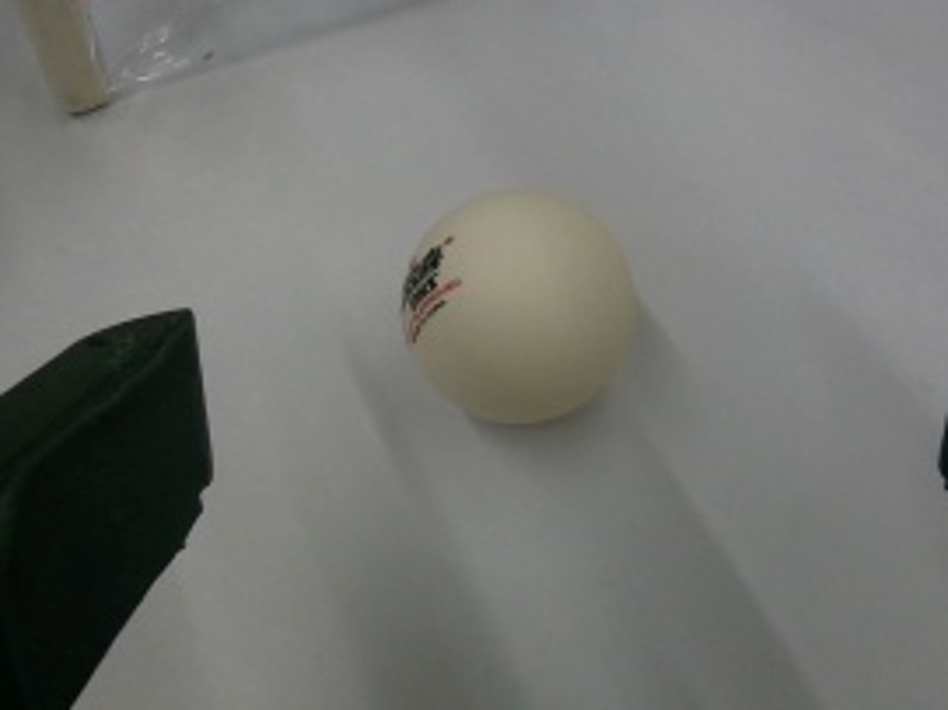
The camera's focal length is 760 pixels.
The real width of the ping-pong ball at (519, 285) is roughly 36 mm.
